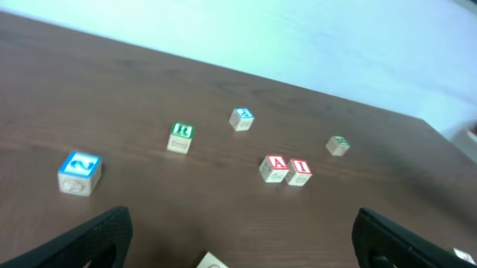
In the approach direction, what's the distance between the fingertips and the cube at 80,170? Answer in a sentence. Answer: The axial distance from the jaws to the cube at 80,170 is 12.9 cm.
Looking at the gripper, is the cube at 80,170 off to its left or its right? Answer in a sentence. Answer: The side of the gripper that the cube at 80,170 is on is the left.
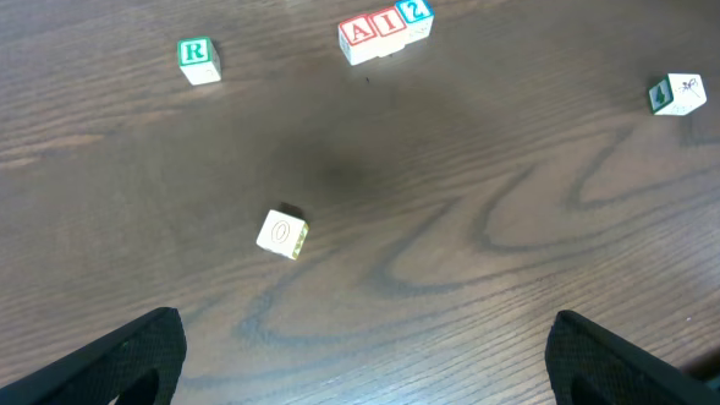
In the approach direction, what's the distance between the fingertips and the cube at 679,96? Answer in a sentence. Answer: The axial distance from the jaws to the cube at 679,96 is 29.4 cm.
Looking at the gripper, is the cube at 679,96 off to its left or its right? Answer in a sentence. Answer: The side of the gripper that the cube at 679,96 is on is the right.
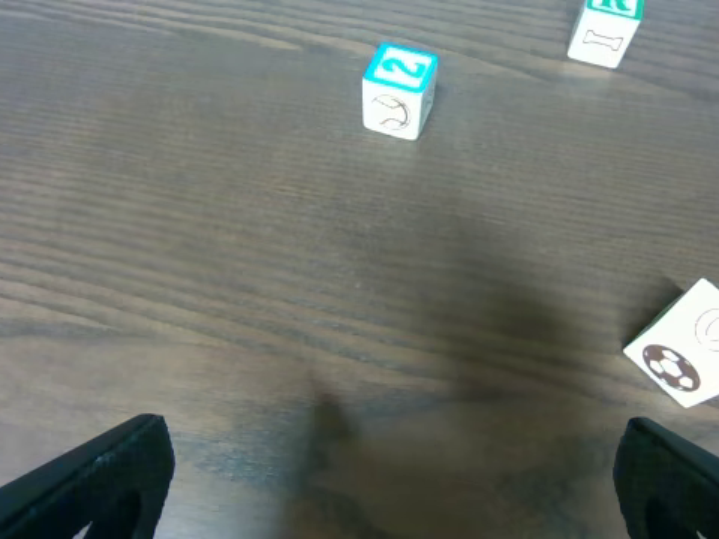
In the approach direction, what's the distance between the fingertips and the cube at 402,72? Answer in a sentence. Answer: The axial distance from the jaws to the cube at 402,72 is 17.2 cm.
